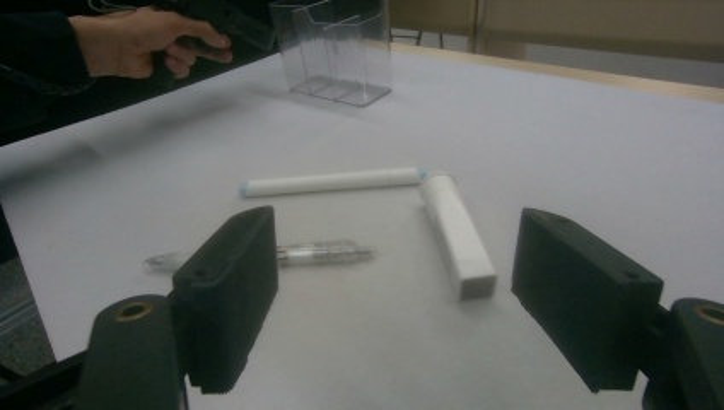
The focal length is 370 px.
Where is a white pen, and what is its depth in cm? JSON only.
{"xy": [340, 251], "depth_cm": 23.7}
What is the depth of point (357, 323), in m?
0.195
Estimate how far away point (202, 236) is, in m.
0.264
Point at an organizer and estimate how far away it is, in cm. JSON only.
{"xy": [333, 31], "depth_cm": 38.3}
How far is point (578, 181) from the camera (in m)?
0.271
